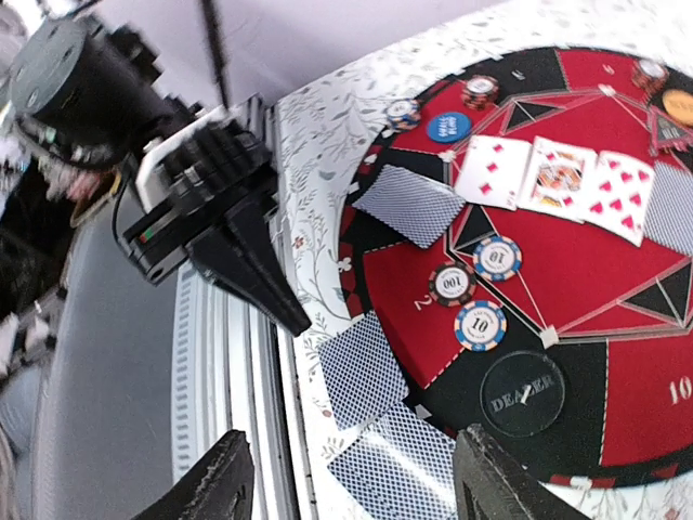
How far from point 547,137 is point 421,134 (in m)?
0.137

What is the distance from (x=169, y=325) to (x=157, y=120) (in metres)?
0.291

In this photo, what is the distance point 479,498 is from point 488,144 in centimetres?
33.2

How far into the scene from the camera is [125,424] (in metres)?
0.368

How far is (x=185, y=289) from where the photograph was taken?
430 mm

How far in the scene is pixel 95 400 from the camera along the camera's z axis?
1.355 feet

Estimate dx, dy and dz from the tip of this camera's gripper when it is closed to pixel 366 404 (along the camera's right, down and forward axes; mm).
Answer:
(12, 57, 167)

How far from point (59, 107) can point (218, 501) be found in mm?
174

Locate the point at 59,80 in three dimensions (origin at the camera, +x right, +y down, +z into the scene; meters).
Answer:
(-0.133, -0.081, 0.119)

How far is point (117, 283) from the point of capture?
0.522 meters

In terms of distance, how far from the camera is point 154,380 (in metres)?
0.380

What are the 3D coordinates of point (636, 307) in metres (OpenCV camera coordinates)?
(0.212, 0.036, 0.213)

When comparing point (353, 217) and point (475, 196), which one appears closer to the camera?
point (475, 196)

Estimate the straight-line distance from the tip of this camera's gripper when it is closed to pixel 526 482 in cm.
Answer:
4.9

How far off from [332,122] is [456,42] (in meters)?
0.221

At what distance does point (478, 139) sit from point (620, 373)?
0.257 metres

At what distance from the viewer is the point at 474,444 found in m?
0.082

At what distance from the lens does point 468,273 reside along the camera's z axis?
0.285m

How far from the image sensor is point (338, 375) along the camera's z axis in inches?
11.27

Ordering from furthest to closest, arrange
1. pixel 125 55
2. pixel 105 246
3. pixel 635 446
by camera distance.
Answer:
pixel 105 246 > pixel 125 55 > pixel 635 446

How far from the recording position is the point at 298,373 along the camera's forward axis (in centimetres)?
31.4

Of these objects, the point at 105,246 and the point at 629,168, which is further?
the point at 105,246

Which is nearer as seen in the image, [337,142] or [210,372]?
[210,372]

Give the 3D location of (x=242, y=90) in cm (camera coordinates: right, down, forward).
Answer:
(-19.5, -30.7, 61.2)

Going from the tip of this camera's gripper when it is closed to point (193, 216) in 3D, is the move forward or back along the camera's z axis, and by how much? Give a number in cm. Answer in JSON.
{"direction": "forward", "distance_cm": 8.3}

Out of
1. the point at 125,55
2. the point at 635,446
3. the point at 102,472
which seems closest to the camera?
the point at 635,446

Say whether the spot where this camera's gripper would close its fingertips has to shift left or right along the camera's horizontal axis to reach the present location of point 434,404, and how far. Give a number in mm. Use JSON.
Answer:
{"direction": "right", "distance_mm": 61}
